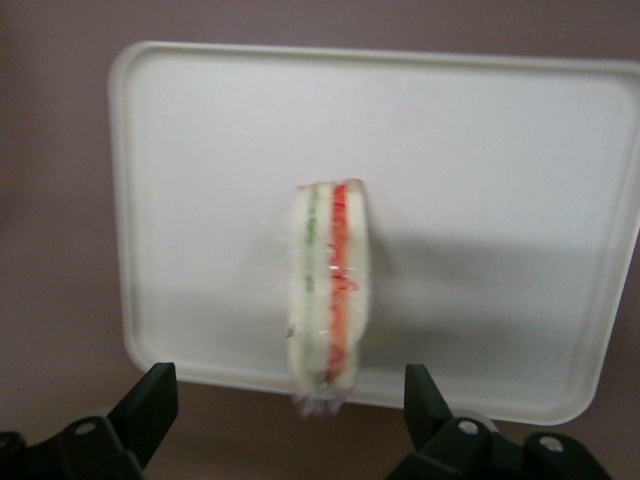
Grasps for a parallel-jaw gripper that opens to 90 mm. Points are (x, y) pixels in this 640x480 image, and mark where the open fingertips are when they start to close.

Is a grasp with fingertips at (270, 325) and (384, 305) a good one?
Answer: Yes

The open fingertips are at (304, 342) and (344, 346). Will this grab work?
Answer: No

